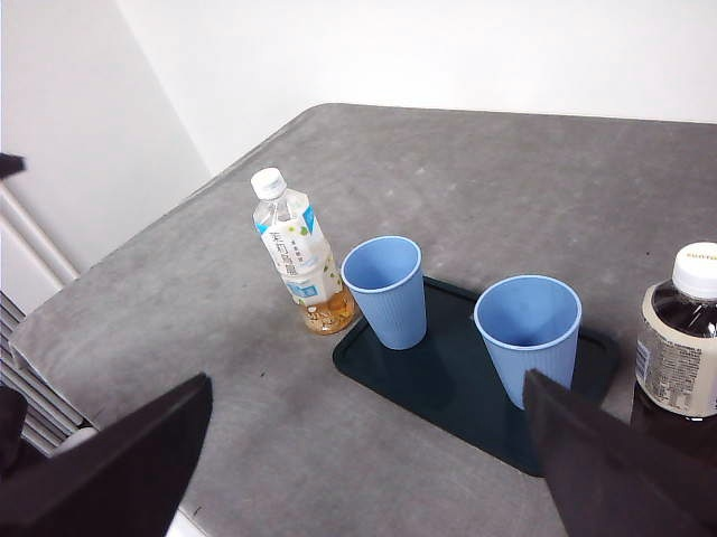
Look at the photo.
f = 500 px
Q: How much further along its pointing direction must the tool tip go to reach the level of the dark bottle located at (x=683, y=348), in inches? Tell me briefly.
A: Close to 5.9 inches.
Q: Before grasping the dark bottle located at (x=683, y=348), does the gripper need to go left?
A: No.
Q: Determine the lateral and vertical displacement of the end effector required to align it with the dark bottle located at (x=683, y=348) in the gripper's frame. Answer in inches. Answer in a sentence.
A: It's 7.1 inches right and 3.0 inches down.
